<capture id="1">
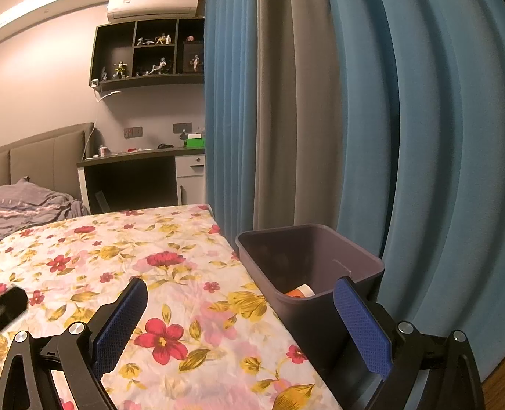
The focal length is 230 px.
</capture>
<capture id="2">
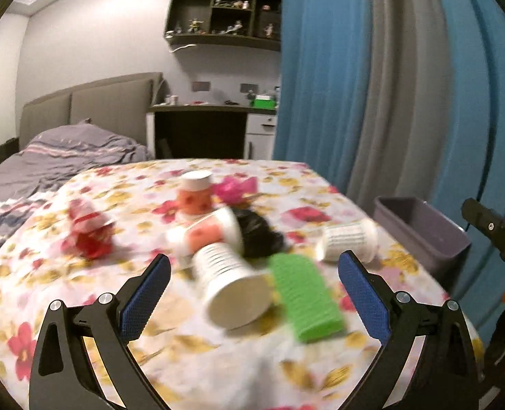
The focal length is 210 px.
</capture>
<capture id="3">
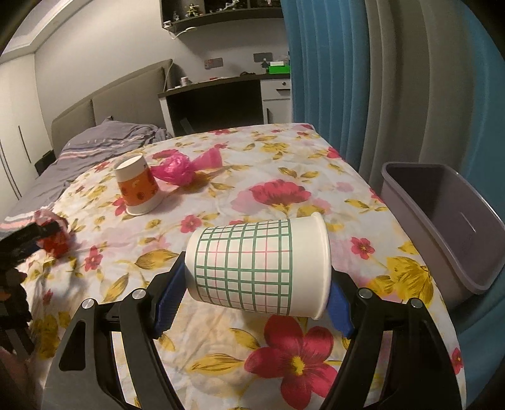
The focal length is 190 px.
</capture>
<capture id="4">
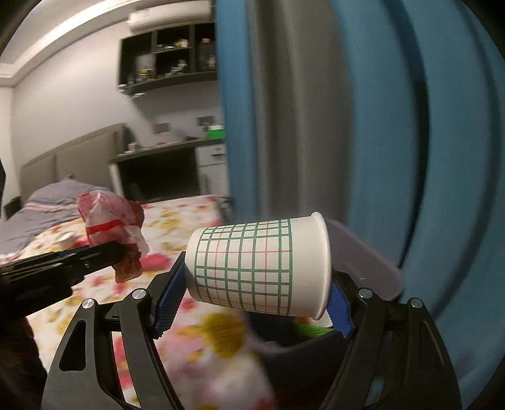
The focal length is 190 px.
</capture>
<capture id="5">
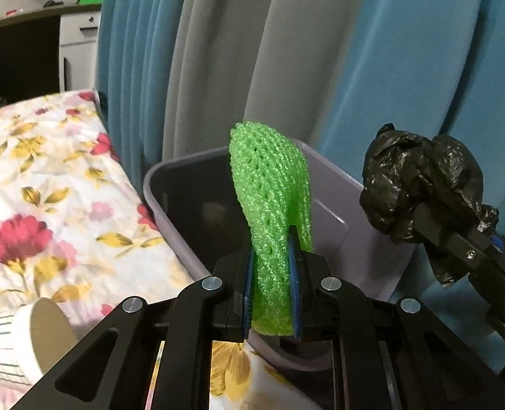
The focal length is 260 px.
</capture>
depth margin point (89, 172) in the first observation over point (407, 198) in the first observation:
100.4 cm
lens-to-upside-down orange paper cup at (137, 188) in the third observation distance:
24.9 cm
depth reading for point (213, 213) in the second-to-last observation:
54.1 cm
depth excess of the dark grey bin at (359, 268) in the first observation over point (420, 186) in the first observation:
13.7 cm
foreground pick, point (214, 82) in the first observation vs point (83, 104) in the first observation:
point (214, 82) in the first observation
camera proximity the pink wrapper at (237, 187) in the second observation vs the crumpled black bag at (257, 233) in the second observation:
the crumpled black bag
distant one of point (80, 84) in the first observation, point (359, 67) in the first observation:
point (80, 84) in the first observation
